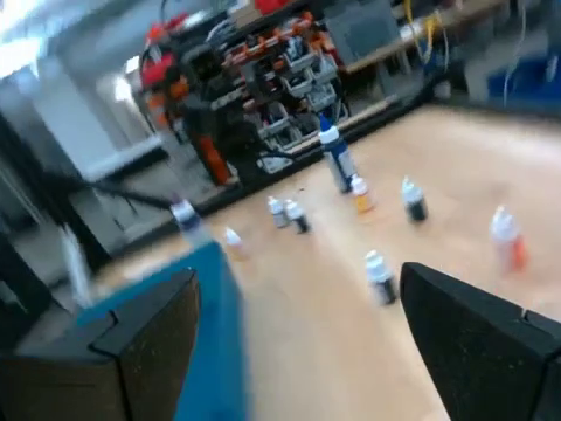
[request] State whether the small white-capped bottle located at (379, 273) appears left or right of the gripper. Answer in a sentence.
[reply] Relative to the gripper, the small white-capped bottle located at (379, 273) is on the right.
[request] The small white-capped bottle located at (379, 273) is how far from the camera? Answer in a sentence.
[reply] From the look of it, the small white-capped bottle located at (379, 273) is 12.4 in from the camera.
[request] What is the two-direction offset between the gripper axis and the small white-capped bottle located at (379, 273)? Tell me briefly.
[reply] Move 3.2 in to the right and 4.0 in down.
